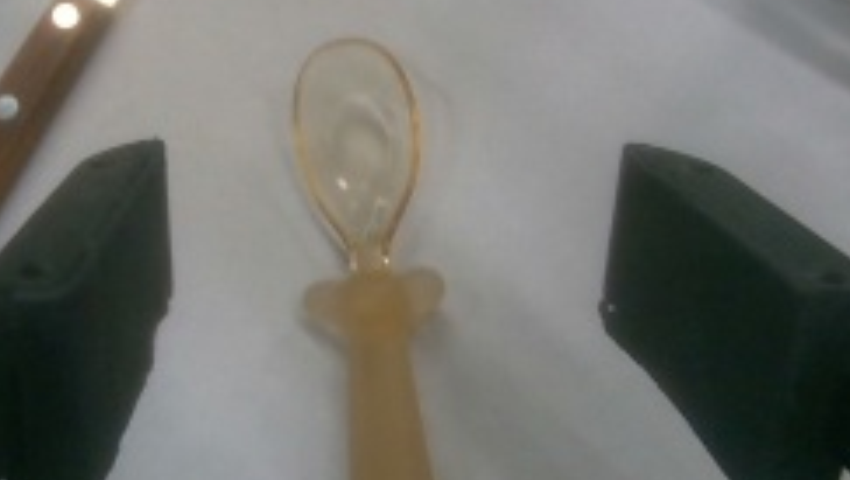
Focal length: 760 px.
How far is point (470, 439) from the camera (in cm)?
14.2
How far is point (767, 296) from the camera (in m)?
0.068
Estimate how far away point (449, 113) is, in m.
0.175
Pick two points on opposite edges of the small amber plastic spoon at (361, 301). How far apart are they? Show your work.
Physical size ≈ 2.6 cm
Opposite edges: (305, 305), (438, 296)
Size in the image = √((438 − 305)² + (305 − 296)²) = 133 px
